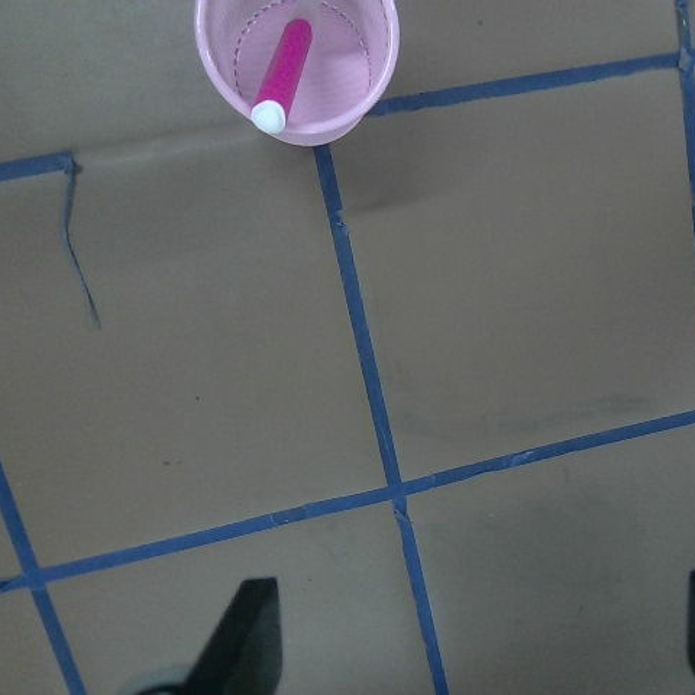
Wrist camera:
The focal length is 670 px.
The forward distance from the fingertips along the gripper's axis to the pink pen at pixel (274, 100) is 15.1 cm.
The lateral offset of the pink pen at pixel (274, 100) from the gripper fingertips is 8.0 cm left.
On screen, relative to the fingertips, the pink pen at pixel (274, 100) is higher.
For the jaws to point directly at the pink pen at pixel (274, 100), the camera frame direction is up.
